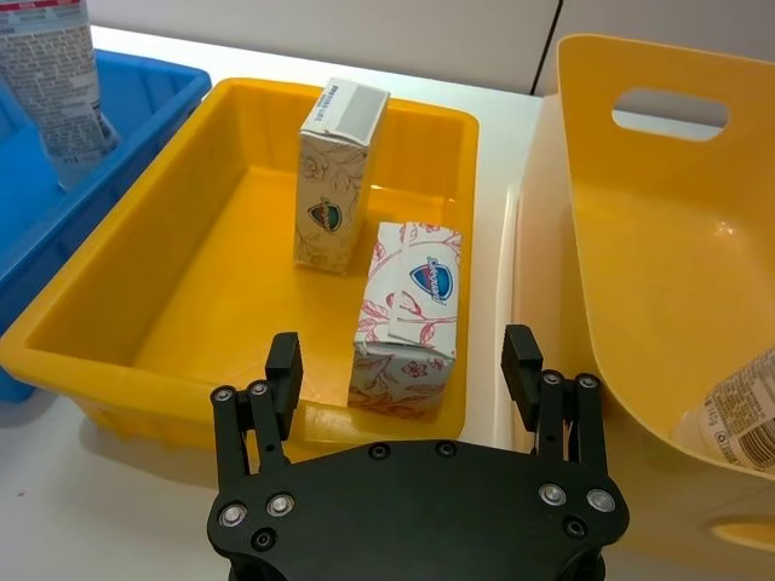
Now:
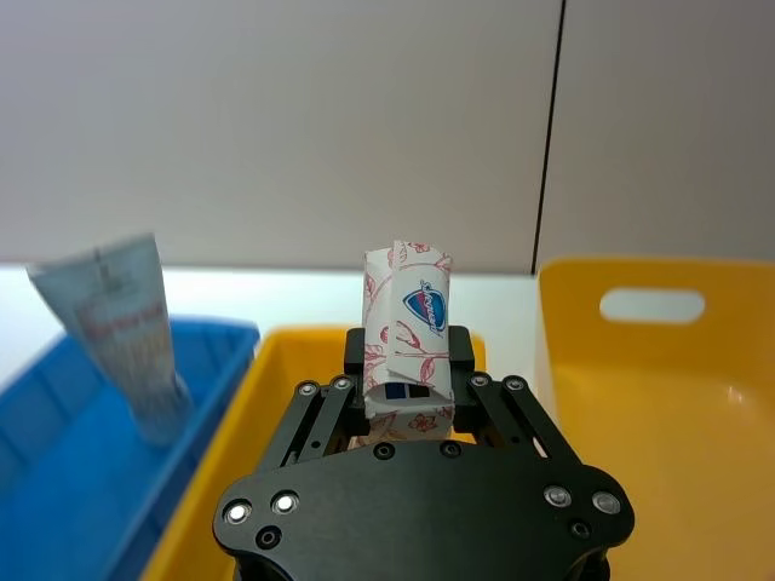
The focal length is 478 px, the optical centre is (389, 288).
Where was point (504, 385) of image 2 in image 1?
on the gripper
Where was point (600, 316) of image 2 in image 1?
[612, 119]
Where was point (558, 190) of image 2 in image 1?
out of view
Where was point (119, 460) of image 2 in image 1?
[31, 207]
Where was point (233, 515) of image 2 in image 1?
on the gripper
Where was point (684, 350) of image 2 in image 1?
[690, 175]
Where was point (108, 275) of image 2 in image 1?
out of view
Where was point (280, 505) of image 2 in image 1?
on the gripper
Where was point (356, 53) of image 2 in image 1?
out of view
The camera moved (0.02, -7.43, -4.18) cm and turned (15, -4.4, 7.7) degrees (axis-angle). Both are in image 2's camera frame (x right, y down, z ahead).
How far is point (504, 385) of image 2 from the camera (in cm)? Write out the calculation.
Same point in image 1: it moves with the camera, so can't triangulate
Estimated depth ≈ 15.5 cm
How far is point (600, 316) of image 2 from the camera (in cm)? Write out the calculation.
Same point in image 1: (612, 119)
Lens distortion: small
Without the rotation = (612, 119) rotated by (-15, 4.4, -7.7) degrees = (626, 217)
Disparity in y = 217 - 316 = -99 px
Pixels from centre = 217 - 288 = -71 px
Depth = (focal length × move down - pixels from centre × move ahead) / disparity = (478 × (-7.43) - (-71) × (-4.18)) / (-99) = (-3551.54 - 296.78) / (-99) = -3848.32 / (-99) = 38.9 cm
